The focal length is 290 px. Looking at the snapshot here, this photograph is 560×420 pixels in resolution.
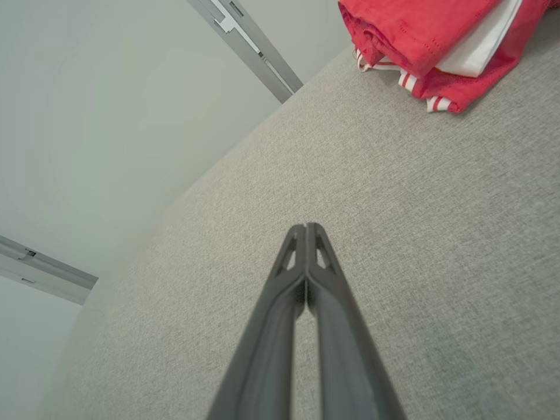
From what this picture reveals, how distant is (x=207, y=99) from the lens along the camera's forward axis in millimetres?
734

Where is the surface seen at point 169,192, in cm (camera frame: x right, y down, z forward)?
(-34.0, -5.5, 90.2)

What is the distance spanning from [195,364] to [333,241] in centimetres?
15.6

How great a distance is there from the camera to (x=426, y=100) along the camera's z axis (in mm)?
209

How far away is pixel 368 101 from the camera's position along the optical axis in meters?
0.265

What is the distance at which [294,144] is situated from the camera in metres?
0.315

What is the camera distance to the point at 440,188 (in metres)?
0.170

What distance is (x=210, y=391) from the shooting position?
21.7 cm

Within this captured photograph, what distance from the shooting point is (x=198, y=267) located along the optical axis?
1.032 feet

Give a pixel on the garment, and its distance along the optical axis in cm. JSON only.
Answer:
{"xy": [436, 34], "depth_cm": 17.3}

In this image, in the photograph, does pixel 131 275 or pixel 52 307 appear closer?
pixel 131 275

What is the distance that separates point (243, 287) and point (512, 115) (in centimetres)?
22.5

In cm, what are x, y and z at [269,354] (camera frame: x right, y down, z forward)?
(-0.2, 3.1, 6.1)

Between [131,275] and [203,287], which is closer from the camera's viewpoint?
[203,287]

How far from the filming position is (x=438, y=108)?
0.195m

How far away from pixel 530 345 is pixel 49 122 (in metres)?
0.973

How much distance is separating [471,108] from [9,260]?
1.268m

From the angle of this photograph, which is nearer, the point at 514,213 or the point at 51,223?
the point at 514,213
